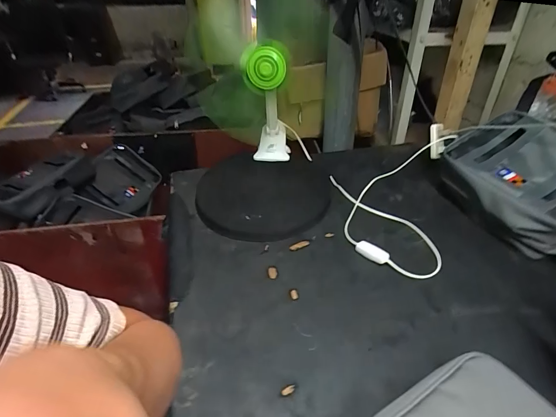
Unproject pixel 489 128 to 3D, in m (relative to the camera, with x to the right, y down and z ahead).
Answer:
(0.459, -0.174, 0.691)

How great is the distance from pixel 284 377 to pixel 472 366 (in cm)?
21.4

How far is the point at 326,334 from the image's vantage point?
1.501ft

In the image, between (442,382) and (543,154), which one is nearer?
(442,382)

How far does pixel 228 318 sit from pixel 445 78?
1001 millimetres

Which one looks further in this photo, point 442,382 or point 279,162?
point 279,162

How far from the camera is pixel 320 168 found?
0.76 metres

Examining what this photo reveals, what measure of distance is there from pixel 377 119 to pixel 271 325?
3.765 feet

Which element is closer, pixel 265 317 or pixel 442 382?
pixel 442 382

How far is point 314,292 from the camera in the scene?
51.8 centimetres

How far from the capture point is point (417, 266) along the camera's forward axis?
0.54 meters

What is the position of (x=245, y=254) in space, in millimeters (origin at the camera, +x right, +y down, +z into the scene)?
(-55, 81, 586)

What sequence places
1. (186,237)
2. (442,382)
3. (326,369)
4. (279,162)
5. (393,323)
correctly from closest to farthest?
1. (442,382)
2. (326,369)
3. (393,323)
4. (186,237)
5. (279,162)

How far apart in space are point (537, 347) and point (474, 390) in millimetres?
196

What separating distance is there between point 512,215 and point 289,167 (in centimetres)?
45.4

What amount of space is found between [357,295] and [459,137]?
42.2 centimetres

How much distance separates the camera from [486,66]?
4.001ft

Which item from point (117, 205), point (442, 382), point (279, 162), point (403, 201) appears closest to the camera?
point (442, 382)

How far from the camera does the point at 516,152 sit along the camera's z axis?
62.8 centimetres

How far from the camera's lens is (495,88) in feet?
4.19

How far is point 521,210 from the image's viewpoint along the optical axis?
536mm

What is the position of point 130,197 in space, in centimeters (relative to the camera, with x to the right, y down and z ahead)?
(-54.2, -4.1, 126.8)

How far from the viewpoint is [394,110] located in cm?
132.3
